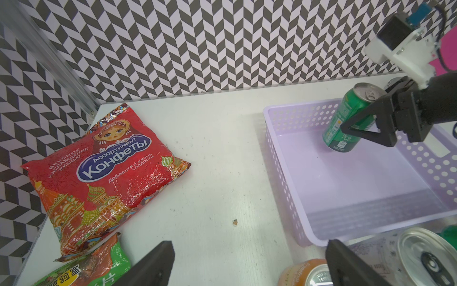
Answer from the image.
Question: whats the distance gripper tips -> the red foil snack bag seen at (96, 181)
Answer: 33.0 centimeters

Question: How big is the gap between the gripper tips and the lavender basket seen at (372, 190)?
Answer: 35.2 centimeters

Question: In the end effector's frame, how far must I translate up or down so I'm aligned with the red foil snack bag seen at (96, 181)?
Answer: down 8.4 centimeters

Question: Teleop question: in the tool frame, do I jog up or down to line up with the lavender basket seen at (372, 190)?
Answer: down

